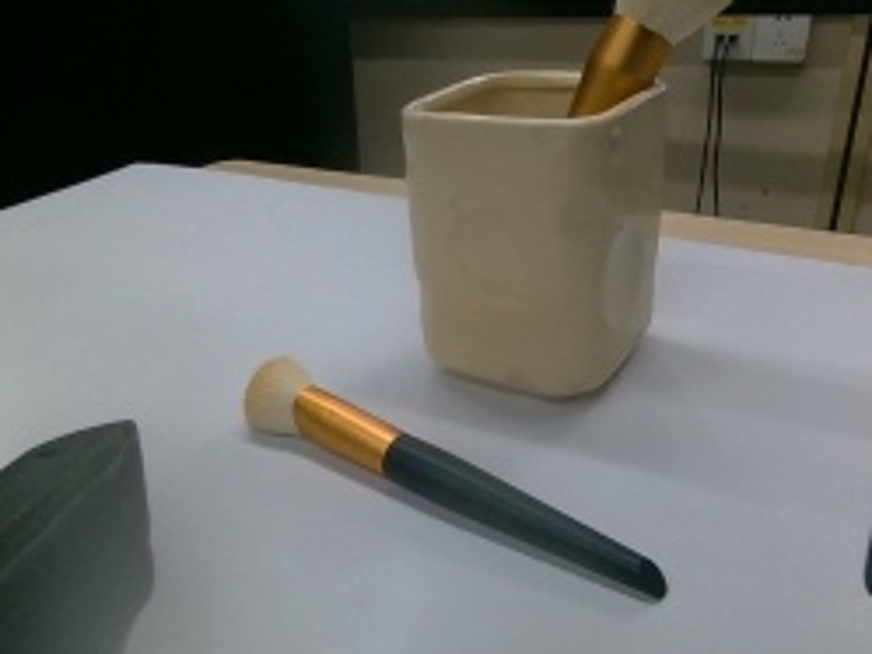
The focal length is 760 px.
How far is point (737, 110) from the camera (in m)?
1.390
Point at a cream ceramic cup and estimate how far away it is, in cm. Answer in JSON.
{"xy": [530, 180], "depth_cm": 25.1}
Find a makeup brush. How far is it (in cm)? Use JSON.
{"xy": [295, 407], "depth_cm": 28.0}
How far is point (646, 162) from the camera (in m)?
0.275
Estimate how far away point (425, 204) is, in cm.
27.8
